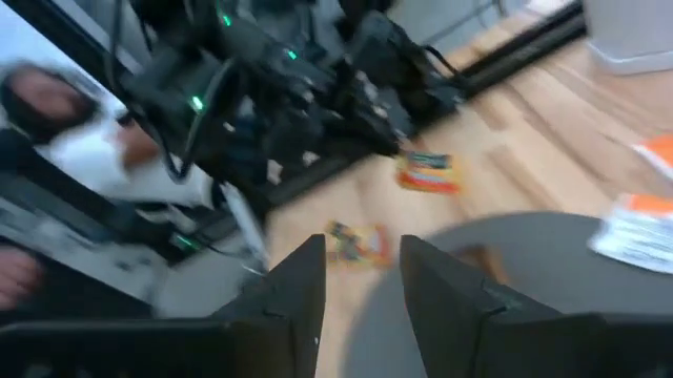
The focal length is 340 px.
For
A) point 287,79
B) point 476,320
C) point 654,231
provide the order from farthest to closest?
point 654,231
point 287,79
point 476,320

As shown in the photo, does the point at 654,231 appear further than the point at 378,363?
No

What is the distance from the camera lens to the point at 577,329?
0.041 metres

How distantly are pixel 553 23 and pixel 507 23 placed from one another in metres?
0.108

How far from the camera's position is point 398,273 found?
17.38 inches

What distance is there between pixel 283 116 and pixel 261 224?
474 mm

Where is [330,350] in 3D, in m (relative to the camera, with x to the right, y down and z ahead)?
(-0.003, 0.200, 0.428)

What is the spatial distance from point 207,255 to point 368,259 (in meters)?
0.429

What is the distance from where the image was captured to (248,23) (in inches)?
11.11

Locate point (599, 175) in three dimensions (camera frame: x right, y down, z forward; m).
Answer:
(0.298, -0.018, 0.377)

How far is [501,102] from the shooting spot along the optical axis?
53.4 centimetres

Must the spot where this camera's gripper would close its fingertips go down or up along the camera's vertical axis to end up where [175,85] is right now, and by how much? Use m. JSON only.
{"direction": "up", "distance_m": 0.095}

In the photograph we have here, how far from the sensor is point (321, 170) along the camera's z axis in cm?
66.8

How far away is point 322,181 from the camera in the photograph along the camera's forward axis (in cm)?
66.6

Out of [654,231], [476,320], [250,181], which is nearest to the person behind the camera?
[476,320]

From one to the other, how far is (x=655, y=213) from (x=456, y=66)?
0.433 m

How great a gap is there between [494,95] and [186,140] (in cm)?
49.0

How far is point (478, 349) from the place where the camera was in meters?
0.061

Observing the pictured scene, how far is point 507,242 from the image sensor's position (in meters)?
0.387

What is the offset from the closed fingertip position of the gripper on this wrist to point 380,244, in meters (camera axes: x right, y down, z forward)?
(0.057, 0.057, 0.381)

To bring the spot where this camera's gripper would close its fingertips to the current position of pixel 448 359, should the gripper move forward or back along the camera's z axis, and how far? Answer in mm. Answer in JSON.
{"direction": "back", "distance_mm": 36}

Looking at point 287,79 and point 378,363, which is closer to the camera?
point 287,79

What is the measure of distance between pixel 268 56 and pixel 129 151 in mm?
1183

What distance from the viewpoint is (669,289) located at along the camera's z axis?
0.932 feet

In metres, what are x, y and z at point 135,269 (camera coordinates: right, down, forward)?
(-1.478, 0.578, 2.519)

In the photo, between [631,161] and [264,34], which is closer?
[264,34]

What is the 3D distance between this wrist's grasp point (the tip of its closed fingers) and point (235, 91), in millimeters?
216
